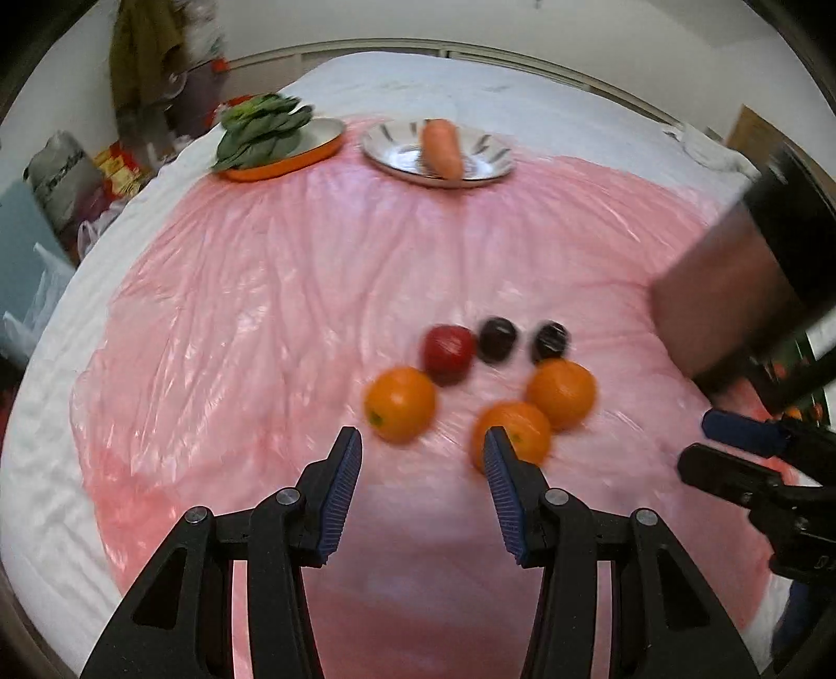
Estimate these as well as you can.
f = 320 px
Question: Could you tell me the width of the orange seen at 402,397?
Answer: A grasp on the orange seen at 402,397 requires a jaw opening of about 39 mm.

Question: Give me the range from the camera to the pink sheet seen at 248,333.
Answer: From where the picture was taken, the pink sheet is about 182 mm away.

Question: The red apple width?
Answer: Edge to edge, the red apple spans 30 mm.

Question: The pink sheet seen at 248,333 is how far from the red apple seen at 448,350?
Answer: The real-world distance between the red apple seen at 448,350 and the pink sheet seen at 248,333 is approximately 125 mm.

Question: Checking: how far is the orange seen at 402,397 from my camera right now?
Answer: The range from the camera to the orange seen at 402,397 is 161 mm.

